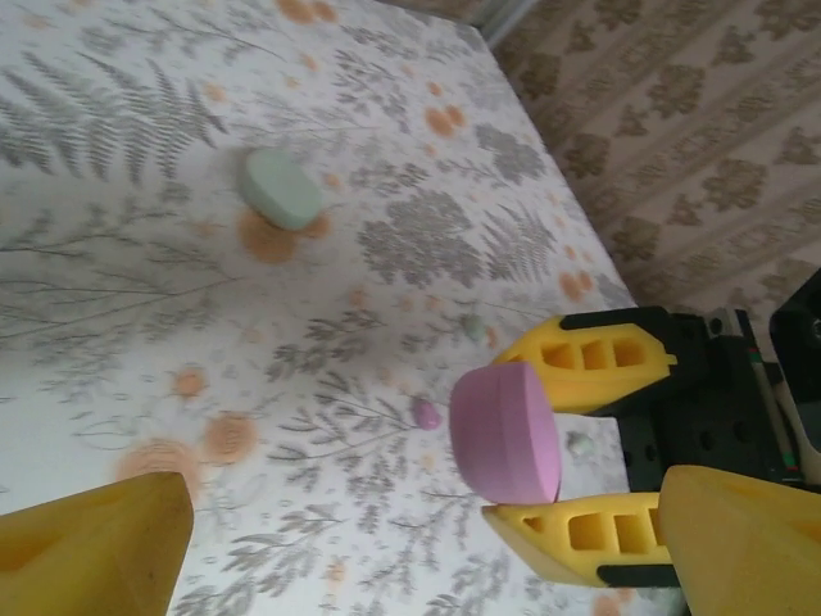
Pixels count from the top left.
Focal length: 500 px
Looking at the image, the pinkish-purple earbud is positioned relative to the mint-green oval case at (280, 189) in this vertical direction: down.
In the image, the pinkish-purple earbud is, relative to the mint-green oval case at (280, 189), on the right.
